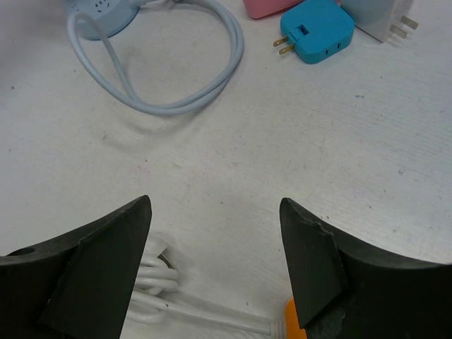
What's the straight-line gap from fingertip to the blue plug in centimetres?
around 22.1 cm
